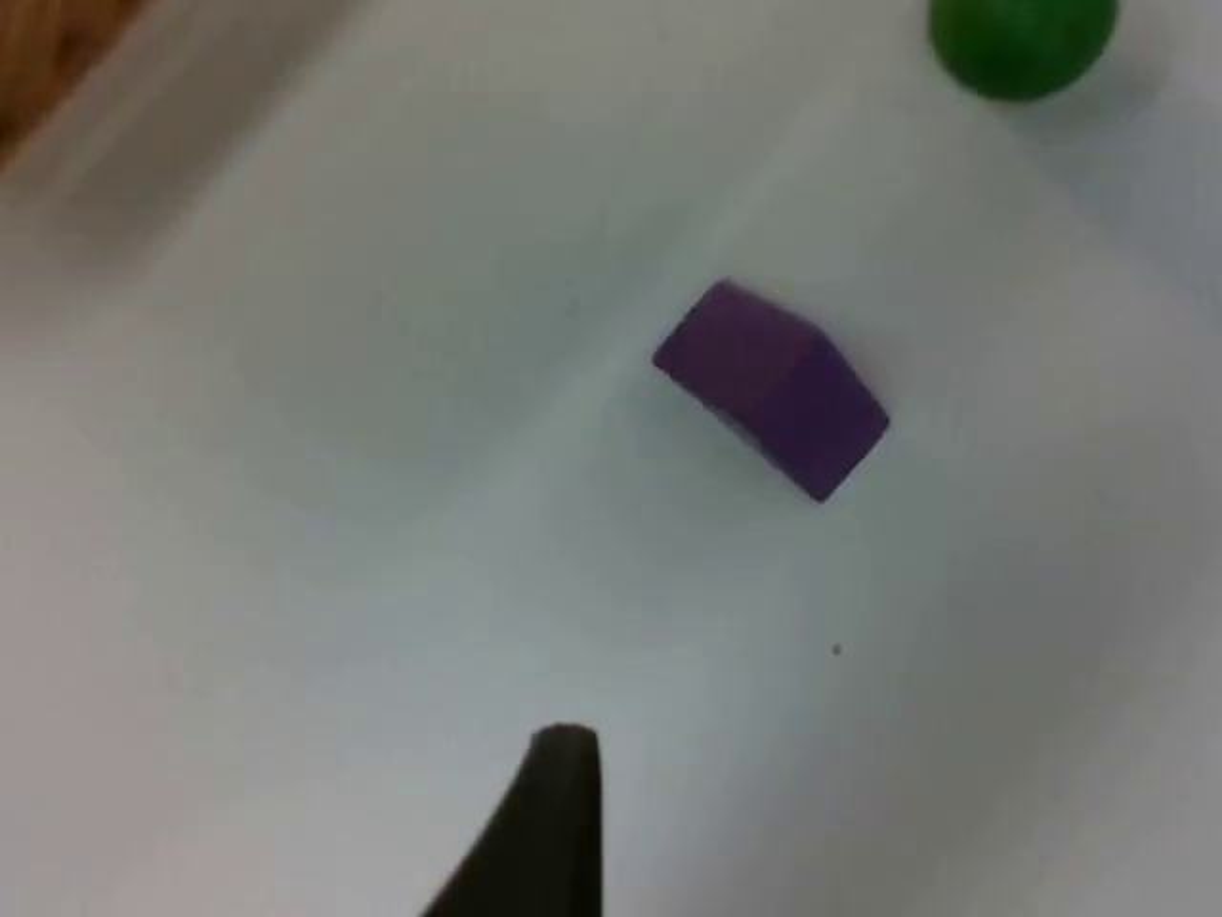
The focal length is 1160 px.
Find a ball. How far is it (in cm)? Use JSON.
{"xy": [1022, 39], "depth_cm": 27.6}
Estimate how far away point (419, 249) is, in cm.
30.4
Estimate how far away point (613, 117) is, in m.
0.305
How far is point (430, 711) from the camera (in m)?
0.299
